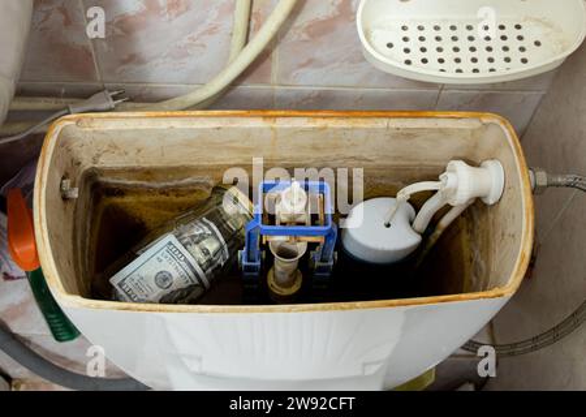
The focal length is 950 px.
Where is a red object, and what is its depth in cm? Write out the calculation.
Location: (21, 232)
Edge pixels: (13, 189), (27, 270)
Apparent size = sqrt((27 - 13)**2 + (270 - 189)**2) = 82 px
Real size ~ 7.0 cm
Depth = focal length * real size / apparent size = 950 * 7.0 / 82 = 81.1 cm
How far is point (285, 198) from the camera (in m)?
0.714
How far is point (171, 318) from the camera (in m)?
0.703
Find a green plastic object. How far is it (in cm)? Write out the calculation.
Location: (51, 308)
Edge pixels: (30, 273), (69, 340)
Apparent size = sqrt((69 - 30)**2 + (340 - 273)**2) = 78 px
Real size ~ 7.6 cm
Depth = focal length * real size / apparent size = 950 * 7.6 / 78 = 92.6 cm
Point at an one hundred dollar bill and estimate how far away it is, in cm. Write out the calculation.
Location: (162, 275)
Edge pixels: (111, 283), (201, 269)
Apparent size = sqrt((201 - 111)**2 + (283 - 269)**2) = 91 px
Real size ~ 7.7 cm
Depth = focal length * real size / apparent size = 950 * 7.7 / 91 = 80.4 cm
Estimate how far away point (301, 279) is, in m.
0.832
